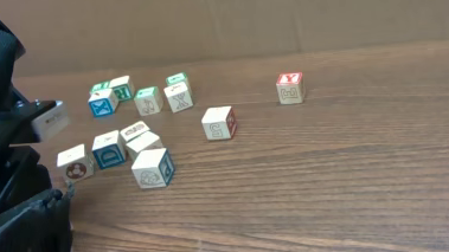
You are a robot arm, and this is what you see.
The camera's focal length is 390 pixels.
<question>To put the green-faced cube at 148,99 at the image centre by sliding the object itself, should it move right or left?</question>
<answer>right</answer>
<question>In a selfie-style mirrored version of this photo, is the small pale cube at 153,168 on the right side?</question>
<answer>yes</answer>
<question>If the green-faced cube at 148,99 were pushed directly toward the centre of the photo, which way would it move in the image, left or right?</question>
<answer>right</answer>
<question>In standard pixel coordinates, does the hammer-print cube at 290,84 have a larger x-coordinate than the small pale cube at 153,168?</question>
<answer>yes</answer>
